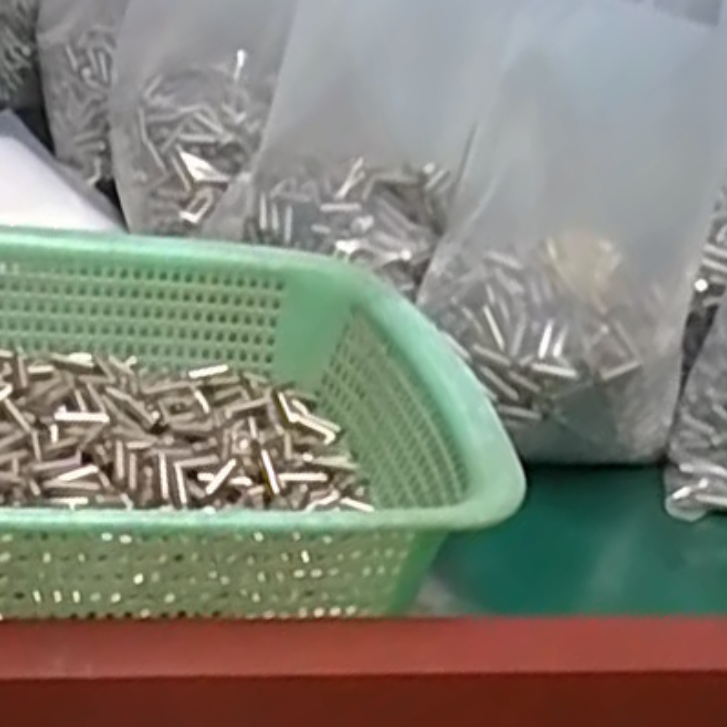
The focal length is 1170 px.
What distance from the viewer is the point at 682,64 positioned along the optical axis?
0.517 meters

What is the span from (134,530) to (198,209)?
0.348 meters

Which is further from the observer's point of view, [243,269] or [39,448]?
[243,269]

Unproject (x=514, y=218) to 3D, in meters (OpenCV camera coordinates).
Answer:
(0.069, -0.067, 0.554)

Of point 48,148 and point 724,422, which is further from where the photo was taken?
point 48,148

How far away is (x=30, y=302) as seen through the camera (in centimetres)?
51.3

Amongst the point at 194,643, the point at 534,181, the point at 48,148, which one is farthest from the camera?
the point at 48,148

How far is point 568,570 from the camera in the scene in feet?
1.839

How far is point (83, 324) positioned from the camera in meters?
0.528

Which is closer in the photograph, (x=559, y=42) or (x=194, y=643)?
(x=194, y=643)

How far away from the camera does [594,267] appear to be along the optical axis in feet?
1.854

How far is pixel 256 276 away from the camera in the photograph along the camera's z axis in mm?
540

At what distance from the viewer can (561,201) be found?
558 millimetres

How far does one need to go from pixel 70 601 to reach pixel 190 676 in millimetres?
51

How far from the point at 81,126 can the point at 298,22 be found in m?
0.240

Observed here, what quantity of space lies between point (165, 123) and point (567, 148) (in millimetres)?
240

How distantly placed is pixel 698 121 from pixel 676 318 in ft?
0.292

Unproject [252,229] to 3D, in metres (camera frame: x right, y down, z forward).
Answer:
(-0.055, -0.066, 0.574)

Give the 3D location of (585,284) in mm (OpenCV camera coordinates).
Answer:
(100, -36, 549)

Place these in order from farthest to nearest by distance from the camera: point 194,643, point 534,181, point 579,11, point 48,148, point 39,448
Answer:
point 48,148 > point 534,181 > point 579,11 > point 39,448 > point 194,643

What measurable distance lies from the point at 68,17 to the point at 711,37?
0.411 metres

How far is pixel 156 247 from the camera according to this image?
0.532 meters

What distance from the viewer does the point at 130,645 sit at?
354 mm
